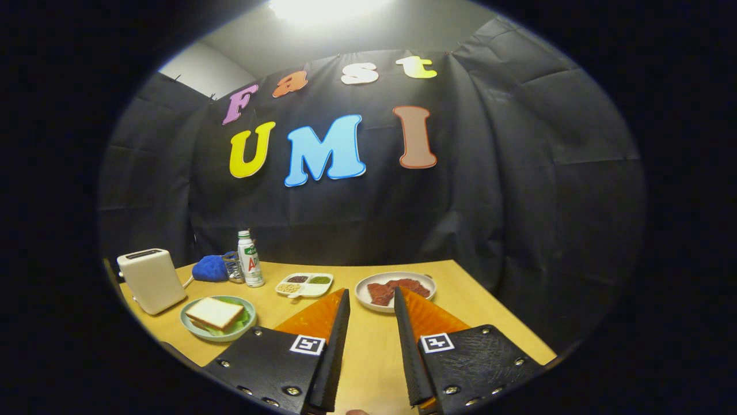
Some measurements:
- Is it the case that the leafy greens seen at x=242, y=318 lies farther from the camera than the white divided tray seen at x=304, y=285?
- nope
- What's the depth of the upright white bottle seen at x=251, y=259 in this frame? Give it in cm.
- ~46.5 cm
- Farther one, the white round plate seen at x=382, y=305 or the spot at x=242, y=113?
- the spot at x=242, y=113
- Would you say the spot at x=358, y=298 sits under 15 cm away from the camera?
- nope
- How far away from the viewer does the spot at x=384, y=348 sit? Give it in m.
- ~0.229 m
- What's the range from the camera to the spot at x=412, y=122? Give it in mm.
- ~658 mm
